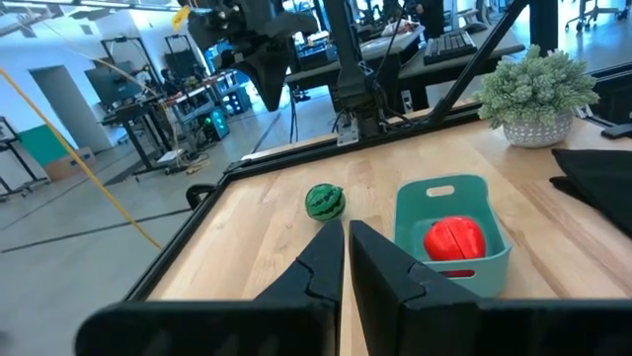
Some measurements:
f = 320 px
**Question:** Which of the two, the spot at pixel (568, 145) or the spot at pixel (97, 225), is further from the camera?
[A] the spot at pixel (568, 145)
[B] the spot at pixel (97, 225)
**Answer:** [B]

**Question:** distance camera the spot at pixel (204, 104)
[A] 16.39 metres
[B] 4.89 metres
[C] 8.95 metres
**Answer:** [B]

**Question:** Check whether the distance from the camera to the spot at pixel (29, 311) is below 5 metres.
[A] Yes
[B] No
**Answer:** [A]

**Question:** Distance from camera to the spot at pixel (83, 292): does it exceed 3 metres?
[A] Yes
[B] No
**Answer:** [B]

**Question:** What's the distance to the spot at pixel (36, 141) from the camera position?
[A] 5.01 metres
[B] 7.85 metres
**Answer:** [A]

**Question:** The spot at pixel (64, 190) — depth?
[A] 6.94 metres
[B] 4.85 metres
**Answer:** [B]

